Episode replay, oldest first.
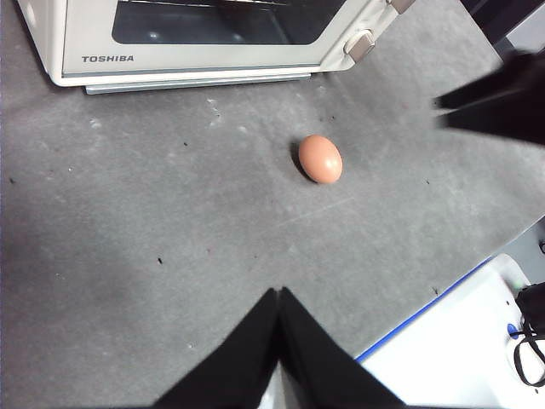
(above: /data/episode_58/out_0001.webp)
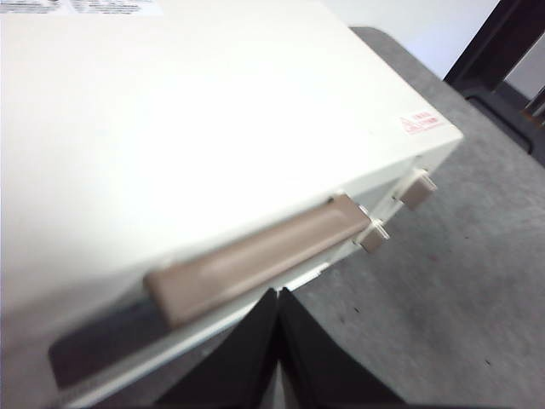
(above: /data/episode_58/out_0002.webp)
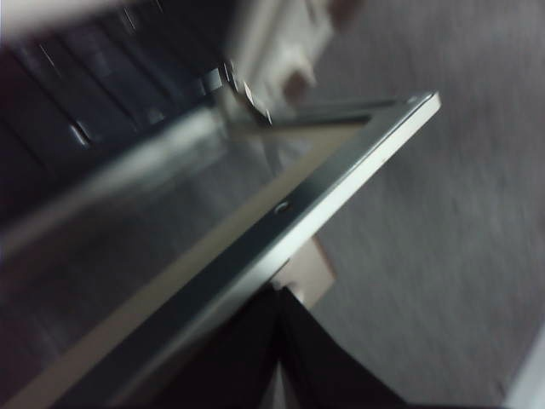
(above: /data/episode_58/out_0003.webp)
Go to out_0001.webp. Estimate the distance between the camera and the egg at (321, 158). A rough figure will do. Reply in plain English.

426 millimeters, roughly.

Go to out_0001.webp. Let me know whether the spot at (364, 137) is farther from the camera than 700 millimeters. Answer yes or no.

no

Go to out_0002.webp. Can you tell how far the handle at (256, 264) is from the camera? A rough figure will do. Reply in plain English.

About 193 millimeters.

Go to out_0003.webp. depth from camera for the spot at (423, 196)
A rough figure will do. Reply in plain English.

361 millimeters, roughly.

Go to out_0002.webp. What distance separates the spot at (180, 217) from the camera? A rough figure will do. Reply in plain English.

The depth is 180 millimeters.

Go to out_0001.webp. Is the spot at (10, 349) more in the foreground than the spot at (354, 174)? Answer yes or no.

yes

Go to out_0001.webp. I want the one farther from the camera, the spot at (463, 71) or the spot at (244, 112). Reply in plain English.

The more distant is the spot at (463, 71).

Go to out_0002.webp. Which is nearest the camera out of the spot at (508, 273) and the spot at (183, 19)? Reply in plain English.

The spot at (183, 19) is the nearer one.

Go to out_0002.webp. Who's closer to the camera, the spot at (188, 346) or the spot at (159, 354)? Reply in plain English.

the spot at (159, 354)

